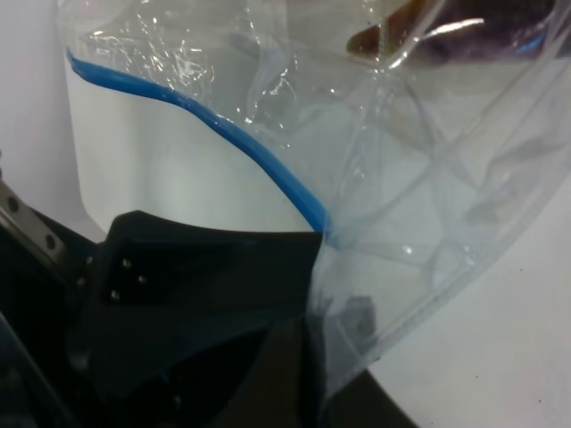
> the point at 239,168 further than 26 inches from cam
No.
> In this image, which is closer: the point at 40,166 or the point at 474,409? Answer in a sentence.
The point at 474,409 sits closer.
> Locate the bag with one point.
427,177
